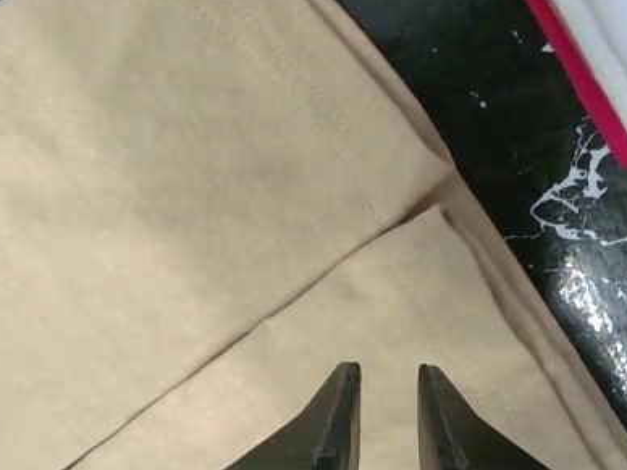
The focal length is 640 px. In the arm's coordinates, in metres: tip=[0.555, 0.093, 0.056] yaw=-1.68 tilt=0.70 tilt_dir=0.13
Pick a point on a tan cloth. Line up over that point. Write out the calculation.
Tan cloth: pixel (126, 205)
Going straight down, the gripper lands at: (414, 337)
Gap right in the image ~ -0.088 m
Gap up in the image ~ 0.039 m
Image right, in the arm's axes = (cos(yaw), sin(yaw)) = (cos(-1.68), sin(-1.68)) = (-0.109, -0.994)
Image up, in the arm's axes = (-sin(yaw), cos(yaw)) = (0.994, -0.109)
Move = gap right * image right + gap up * image up = -0.088 * (-0.109, -0.994) + 0.039 * (0.994, -0.109) = (0.048, 0.083) m
Target = tip + move = (0.555, 0.093) + (0.048, 0.083) = (0.603, 0.176) m
Distance to move = sqrt(0.048**2 + 0.083**2) = 0.096 m
Lined up before the move (within 0.02 m)? 0.096 >= 0.02, so no
